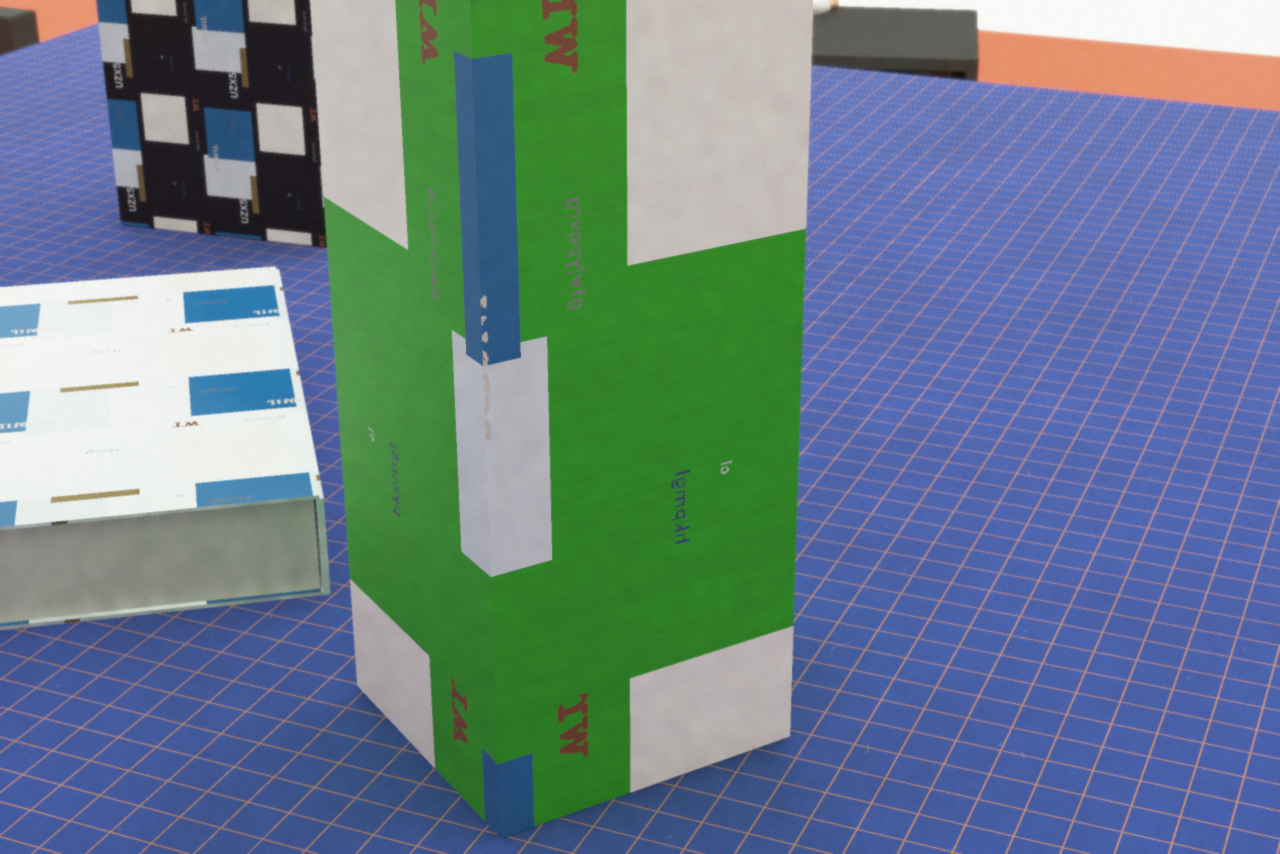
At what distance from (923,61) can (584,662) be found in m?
1.812

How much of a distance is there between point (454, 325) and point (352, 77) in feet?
0.192

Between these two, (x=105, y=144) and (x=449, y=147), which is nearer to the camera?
(x=449, y=147)

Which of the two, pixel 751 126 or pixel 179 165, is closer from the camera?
pixel 751 126

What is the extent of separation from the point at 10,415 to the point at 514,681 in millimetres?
221

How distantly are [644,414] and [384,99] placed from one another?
0.082 meters

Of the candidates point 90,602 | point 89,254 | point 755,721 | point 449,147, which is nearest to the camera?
point 449,147

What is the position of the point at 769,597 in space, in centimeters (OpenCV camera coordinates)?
(2.9, 3.8, 45.4)

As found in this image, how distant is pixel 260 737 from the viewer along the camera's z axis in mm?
474

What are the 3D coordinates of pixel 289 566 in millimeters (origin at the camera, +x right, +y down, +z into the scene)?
(-92, 37, 534)

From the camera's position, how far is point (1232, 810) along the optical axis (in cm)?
44.6

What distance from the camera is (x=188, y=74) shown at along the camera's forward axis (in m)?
0.783

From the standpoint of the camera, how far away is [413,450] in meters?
0.431

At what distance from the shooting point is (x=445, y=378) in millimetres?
408

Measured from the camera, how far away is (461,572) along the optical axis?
423 mm

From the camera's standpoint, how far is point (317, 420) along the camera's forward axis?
64.2 cm

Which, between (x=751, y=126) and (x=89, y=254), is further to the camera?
(x=89, y=254)

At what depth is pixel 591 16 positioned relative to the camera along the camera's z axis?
0.378 m

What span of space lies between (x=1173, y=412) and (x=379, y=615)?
0.293 m

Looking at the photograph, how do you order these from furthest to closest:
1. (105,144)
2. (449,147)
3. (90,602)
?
(105,144), (90,602), (449,147)

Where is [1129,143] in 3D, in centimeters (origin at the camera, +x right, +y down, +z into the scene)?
(22.3, -12.9, 92.6)

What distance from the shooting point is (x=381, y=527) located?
45.7 centimetres
